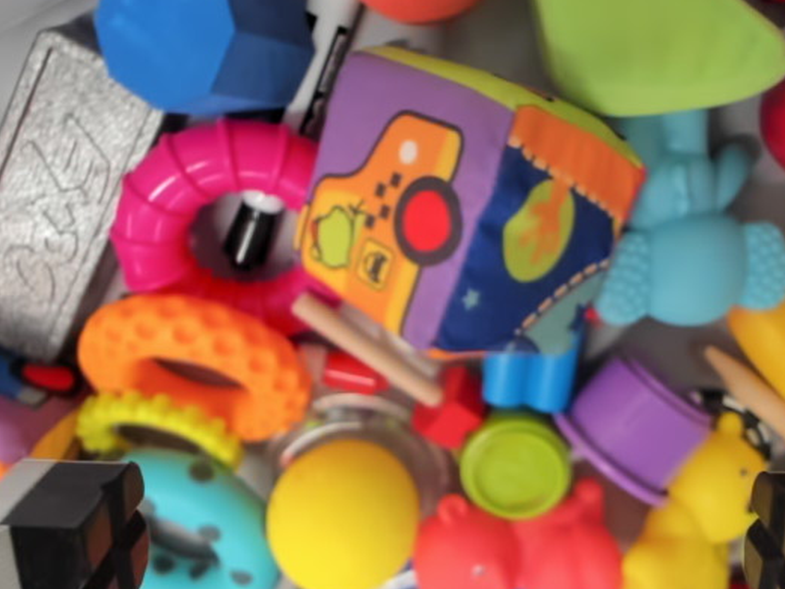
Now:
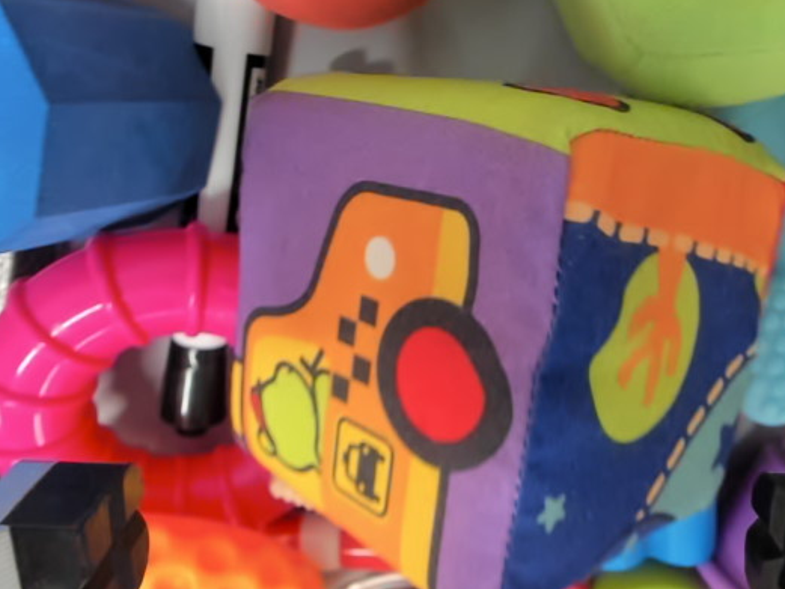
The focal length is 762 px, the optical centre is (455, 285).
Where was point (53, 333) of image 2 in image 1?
[187, 169]
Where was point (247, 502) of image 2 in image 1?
[273, 318]
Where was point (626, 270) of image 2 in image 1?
[533, 180]
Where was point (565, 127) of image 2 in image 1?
[516, 99]
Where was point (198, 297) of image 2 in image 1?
[279, 169]
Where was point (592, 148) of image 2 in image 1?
[527, 113]
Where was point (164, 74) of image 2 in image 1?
[288, 27]
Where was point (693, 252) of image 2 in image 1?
[574, 188]
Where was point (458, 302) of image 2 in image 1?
[446, 179]
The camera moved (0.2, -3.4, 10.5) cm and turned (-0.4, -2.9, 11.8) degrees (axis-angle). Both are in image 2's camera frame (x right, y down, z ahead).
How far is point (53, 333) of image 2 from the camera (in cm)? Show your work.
Match in image 1: (187, 169)
Lens distortion: small
Corrected for the turn = (187, 169) rotated by (0.4, 2.9, -11.8) degrees = (211, 218)
Shift in x = 211 - 53 = 158 px
Pixels from centre = 211 - 455 = -244 px
Depth = (focal length × move right - pixels from centre × move ahead) / shift = (762 × 0.2 - (-244) × 10.5) / 158 = (152.4 - (-2562)) / 158 = 2714.4 / 158 = 17.2 cm
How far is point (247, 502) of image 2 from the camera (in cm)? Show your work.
Match in image 1: (273, 318)
Lens distortion: small
Corrected for the turn = (273, 318) rotated by (0.4, 2.9, -11.8) degrees = (323, 345)
Shift in y = 345 - 502 = -157 px
Pixels from centre = 345 - 285 = 60 px
Depth = (focal length × move down - pixels from centre × move ahead) / shift = (762 × (-3.4) - 60 × 10.5) / (-157) = (-2590.8 - 630) / (-157) = -3220.8 / (-157) = 20.5 cm
